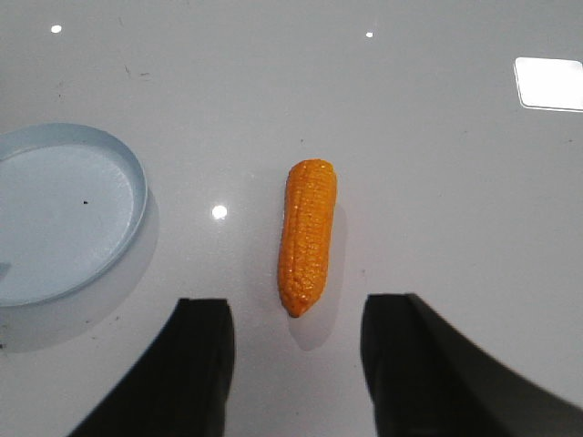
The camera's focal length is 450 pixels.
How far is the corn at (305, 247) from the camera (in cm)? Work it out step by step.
True span ≈ 13.1 cm
Opposite edges: (298, 316), (314, 160)
Span in the image = sqrt((314 - 298)^2 + (316 - 160)^2) = 157 px
Distance from the camera = focal length * true span / span in the image = 450 * 13.1 / 157 = 37.5 cm
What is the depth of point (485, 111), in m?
0.46
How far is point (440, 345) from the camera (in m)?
0.09
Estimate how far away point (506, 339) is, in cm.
34.3
